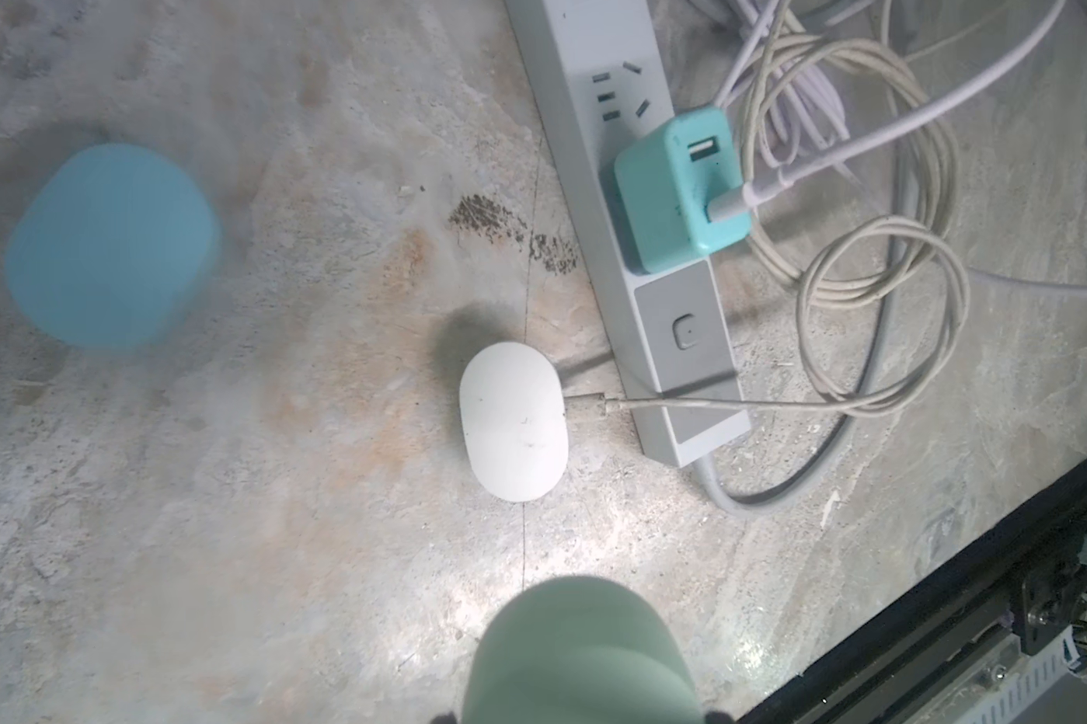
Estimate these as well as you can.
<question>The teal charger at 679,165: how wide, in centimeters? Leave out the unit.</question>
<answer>4.1</answer>
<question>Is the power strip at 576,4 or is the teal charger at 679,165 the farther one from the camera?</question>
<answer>power strip</answer>
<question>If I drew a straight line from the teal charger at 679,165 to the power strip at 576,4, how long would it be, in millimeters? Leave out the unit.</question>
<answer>80</answer>
